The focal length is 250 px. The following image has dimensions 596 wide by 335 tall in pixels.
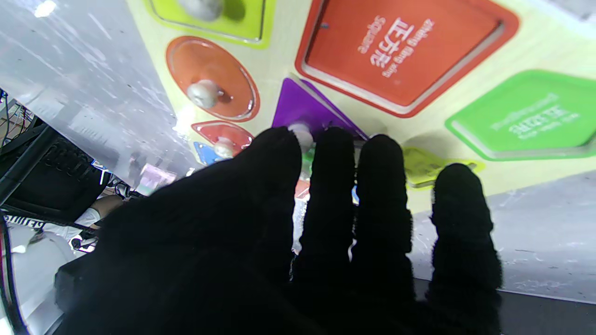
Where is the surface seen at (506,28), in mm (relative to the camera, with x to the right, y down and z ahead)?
(53, -35, 65)

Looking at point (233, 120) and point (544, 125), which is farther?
point (233, 120)

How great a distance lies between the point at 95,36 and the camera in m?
0.124

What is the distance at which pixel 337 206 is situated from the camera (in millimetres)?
110

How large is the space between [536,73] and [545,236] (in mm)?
176

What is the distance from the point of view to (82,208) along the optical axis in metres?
1.180

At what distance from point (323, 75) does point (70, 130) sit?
0.367m

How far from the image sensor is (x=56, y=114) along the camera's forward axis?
0.870 feet

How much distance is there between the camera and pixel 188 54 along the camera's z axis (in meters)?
0.107

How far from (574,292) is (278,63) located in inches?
17.59

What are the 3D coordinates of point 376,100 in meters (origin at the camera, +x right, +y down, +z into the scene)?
(0.030, -0.025, 0.100)

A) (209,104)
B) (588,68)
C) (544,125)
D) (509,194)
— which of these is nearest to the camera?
(588,68)

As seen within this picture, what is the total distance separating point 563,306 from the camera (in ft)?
1.053

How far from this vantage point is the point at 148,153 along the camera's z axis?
28.9 centimetres

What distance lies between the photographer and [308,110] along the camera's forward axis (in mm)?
117

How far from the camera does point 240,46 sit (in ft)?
0.312

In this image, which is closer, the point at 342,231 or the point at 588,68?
the point at 588,68

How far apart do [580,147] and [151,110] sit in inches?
8.98

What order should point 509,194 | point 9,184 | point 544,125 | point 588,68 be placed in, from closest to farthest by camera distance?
1. point 588,68
2. point 544,125
3. point 509,194
4. point 9,184

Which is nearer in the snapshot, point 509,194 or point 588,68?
point 588,68

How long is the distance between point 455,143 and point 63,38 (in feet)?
0.669

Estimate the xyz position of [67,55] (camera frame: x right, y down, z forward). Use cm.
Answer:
(-13.8, -6.4, 14.8)

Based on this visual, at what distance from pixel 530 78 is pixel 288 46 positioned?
75mm
